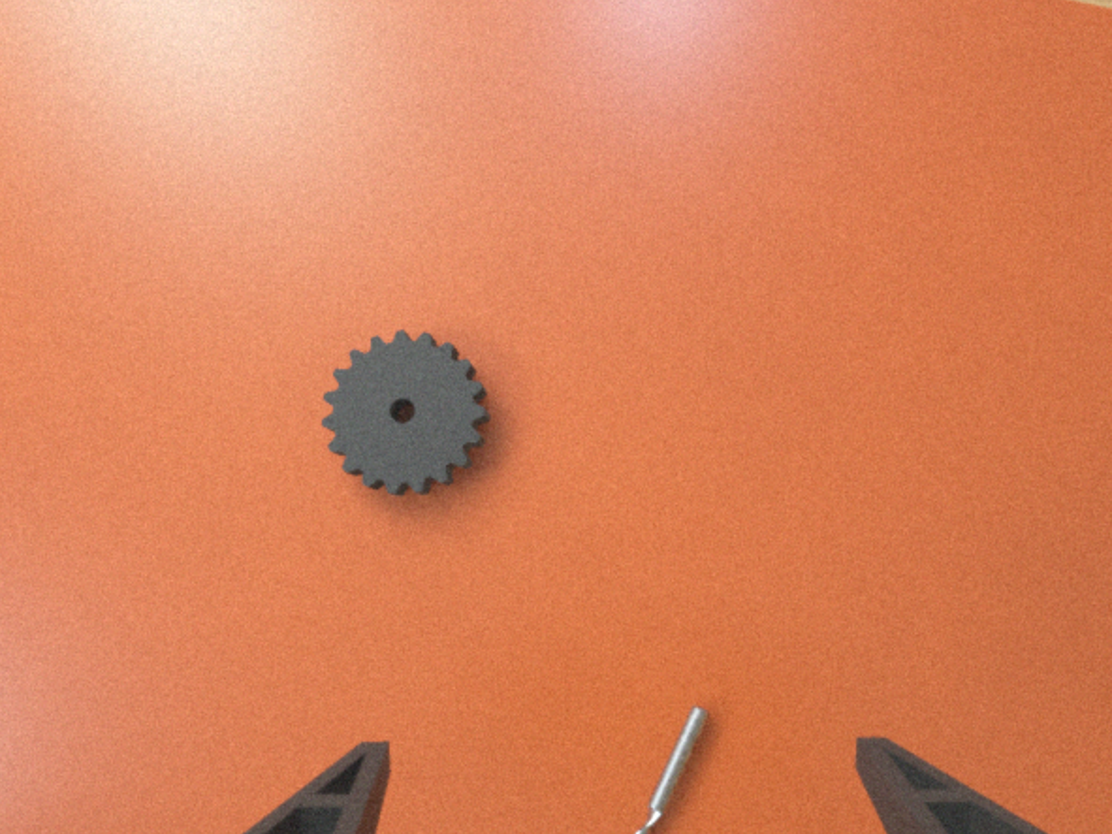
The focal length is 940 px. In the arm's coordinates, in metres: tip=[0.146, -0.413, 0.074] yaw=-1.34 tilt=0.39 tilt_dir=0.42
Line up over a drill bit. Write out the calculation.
Drill bit: pixel (667, 784)
Where the gripper would land: (624, 686)
Gap right in the image ≈ 0.010 m
Gap up in the image ≈ -0.023 m
Image right, in the arm's axes = (cos(yaw), sin(yaw)) = (cos(-1.34), sin(-1.34)) = (0.229, -0.973)
Image up, in the arm's axes = (-sin(yaw), cos(yaw)) = (0.973, 0.229)
Move = gap right · image right + gap up · image up = 0.010 · (0.229, -0.973) + (-0.023) · (0.973, 0.229) = (-0.020, -0.015) m
New position = tip + move = (0.146, -0.413) + (-0.020, -0.015) = (0.126, -0.428) m
Distance to move = √((-0.020)² + (-0.015)²) = 0.025 m
Lined up already (within 0.02 m)? 0.025 ≥ 0.02, so no
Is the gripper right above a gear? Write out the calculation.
Gear: pixel (382, 400)
Where the gripper would land: (624, 686)
Gap right in the image ≈ -0.063 m
Gap up in the image ≈ 0.076 m
Image right, in the arm's axes = (cos(yaw), sin(yaw)) = (cos(-1.34), sin(-1.34)) = (0.229, -0.973)
Image up, in the arm's axes = (-sin(yaw), cos(yaw)) = (0.973, 0.229)
Move = gap right · image right + gap up · image up = -0.063 · (0.229, -0.973) + 0.076 · (0.973, 0.229) = (0.060, 0.079) m
New position = tip + move = (0.146, -0.413) + (0.060, 0.079) = (0.206, -0.334) m
Distance to move = √(0.060² + 0.079²) = 0.099 m
Lined up (within 0.02 m)? 0.099 ≥ 0.02, so no
